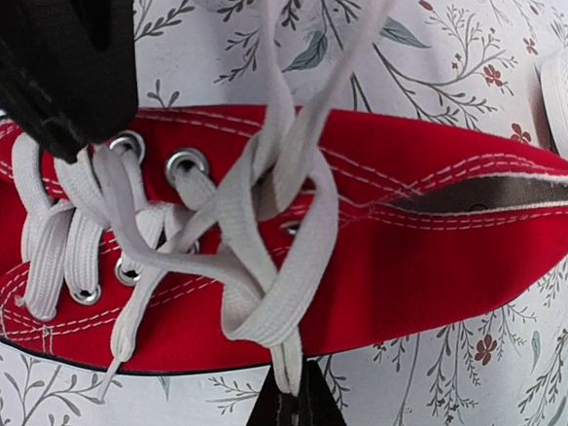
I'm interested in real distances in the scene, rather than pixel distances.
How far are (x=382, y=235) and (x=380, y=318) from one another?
2.4 centimetres

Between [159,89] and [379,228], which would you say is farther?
[159,89]

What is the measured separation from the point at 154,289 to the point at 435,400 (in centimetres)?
12.8

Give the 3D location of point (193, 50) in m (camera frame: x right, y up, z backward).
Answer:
(-0.038, 0.067, -0.122)

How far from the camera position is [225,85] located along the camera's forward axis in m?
0.123

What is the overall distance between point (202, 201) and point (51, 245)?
0.142ft

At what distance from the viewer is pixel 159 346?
3.38 inches

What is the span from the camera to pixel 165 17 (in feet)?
0.400

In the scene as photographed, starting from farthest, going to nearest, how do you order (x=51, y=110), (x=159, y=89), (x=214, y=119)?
1. (x=159, y=89)
2. (x=214, y=119)
3. (x=51, y=110)

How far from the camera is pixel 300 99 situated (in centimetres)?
12.5

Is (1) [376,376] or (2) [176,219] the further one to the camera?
(1) [376,376]

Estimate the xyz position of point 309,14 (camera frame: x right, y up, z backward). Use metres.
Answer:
(0.011, 0.088, -0.128)

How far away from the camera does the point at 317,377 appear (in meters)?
0.080

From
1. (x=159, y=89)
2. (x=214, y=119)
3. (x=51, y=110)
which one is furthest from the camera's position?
(x=159, y=89)

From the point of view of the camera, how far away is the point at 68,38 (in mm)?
37

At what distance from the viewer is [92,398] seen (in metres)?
0.109

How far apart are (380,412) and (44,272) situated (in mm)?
134

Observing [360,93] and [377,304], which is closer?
[377,304]

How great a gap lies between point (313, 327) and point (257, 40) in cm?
11.2

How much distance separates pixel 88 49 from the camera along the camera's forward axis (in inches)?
1.63

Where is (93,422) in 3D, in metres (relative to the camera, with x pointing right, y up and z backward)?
(-0.083, -0.091, -0.108)

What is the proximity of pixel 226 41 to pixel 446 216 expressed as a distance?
0.353 feet

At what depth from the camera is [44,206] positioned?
0.227 feet
